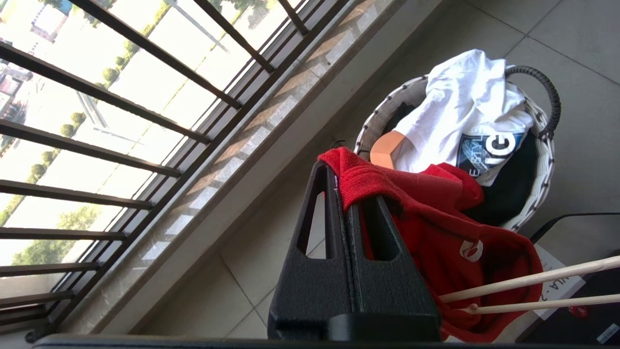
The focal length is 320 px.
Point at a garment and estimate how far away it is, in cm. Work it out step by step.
Position in the image: (466, 127)
Edges: (425, 98), (512, 153)
Apparent size = √((512 − 425)² + (153 − 98)²) = 103 px
Real size ≈ 19.0 cm
Depth = focal length × real size ÷ apparent size = 320 × 19.0 ÷ 103 = 59.0 cm
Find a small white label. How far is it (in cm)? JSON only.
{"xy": [560, 289], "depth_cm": 58.1}
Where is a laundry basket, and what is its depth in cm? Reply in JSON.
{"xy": [410, 93], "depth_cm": 69.2}
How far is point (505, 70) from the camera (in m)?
0.57
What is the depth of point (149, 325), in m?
1.27
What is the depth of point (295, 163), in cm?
110.5
